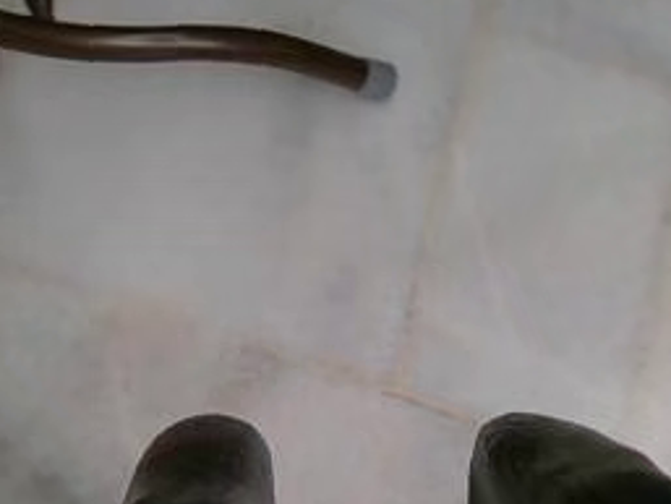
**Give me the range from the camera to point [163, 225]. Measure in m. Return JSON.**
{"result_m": 0.718}

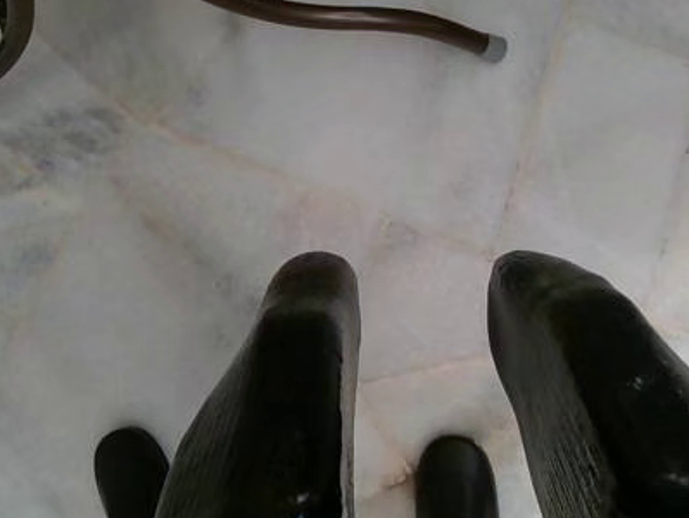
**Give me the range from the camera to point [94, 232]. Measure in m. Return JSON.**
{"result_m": 0.727}

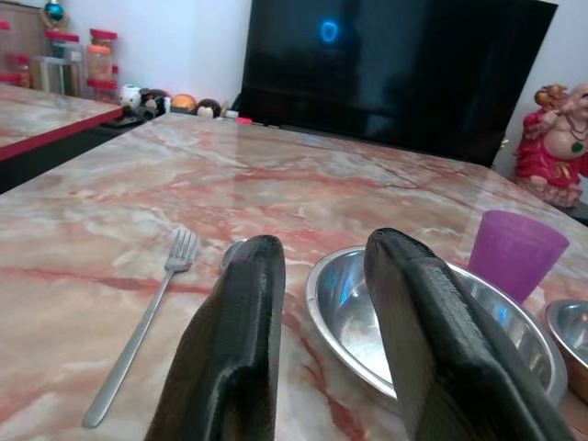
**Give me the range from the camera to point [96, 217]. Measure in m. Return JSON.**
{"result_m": 0.385}

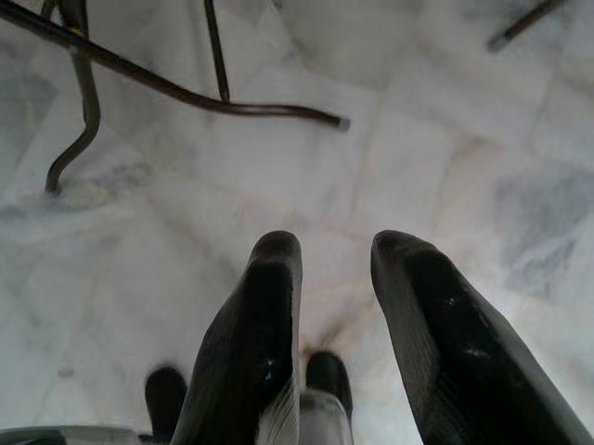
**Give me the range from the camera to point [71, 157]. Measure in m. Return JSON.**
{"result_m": 0.688}

